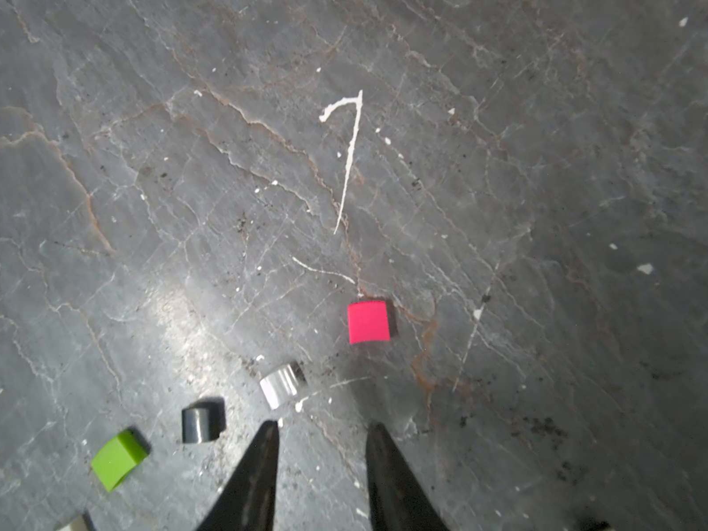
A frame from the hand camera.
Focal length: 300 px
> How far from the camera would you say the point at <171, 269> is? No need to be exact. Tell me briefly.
Looking through the camera, the point at <171, 269> is about 14 cm away.
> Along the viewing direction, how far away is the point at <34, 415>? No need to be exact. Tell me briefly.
Relative to the camera, the point at <34, 415> sits at a depth of 14 cm.
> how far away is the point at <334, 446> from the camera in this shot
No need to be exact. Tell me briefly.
The point at <334, 446> has a depth from the camera of 14 cm.
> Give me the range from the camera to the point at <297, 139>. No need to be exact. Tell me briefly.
The point at <297, 139> sits 15 cm from the camera.
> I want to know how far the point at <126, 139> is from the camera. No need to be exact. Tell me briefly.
Measured from the camera, the point at <126, 139> is 15 cm away.
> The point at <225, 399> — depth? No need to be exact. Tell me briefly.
Seen from the camera, the point at <225, 399> lies at a depth of 14 cm.
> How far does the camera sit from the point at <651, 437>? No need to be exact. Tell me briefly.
The point at <651, 437> appears at a camera distance of 15 cm.
